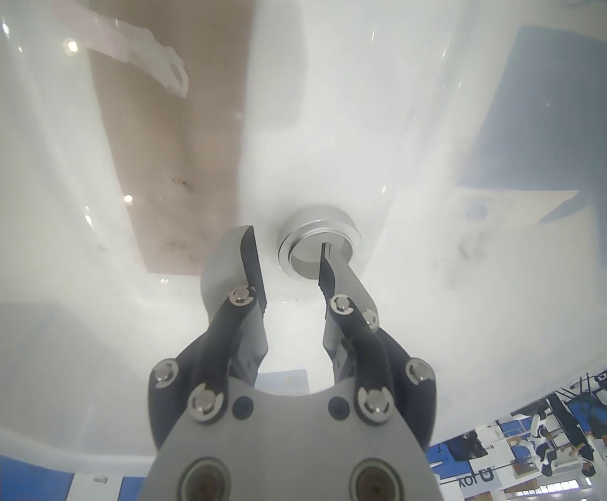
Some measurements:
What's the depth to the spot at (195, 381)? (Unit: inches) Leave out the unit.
2.6
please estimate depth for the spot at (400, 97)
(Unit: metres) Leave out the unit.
0.096
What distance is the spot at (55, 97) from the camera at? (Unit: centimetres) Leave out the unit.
8.5
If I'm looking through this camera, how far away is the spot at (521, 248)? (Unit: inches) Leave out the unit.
6.3
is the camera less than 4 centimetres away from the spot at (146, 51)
No.
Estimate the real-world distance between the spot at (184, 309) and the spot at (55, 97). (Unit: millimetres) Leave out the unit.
150
